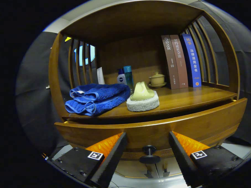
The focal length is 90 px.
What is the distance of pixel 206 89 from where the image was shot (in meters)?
0.204

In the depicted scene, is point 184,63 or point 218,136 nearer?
point 218,136

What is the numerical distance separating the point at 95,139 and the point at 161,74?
0.384 meters

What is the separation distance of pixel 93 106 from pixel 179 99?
203 millimetres

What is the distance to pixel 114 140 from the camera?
4.55 inches

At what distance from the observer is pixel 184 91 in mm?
247

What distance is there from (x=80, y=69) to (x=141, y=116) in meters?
0.361

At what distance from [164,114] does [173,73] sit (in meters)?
0.222

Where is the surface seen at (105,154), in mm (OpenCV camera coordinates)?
(-27, 74, 77)

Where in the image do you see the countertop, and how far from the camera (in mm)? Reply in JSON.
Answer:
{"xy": [190, 98], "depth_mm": 178}

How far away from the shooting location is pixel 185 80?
0.289 m

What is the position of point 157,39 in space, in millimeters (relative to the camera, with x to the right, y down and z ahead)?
(160, -376, 422)

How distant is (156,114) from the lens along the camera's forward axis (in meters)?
0.162

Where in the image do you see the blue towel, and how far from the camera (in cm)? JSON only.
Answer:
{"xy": [97, 98], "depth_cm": 21.7}

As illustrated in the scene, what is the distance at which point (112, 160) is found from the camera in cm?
6.8

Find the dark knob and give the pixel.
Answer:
(149, 155)

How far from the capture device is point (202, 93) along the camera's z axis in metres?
0.187

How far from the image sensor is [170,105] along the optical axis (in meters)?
0.174

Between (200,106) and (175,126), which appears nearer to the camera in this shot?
(175,126)
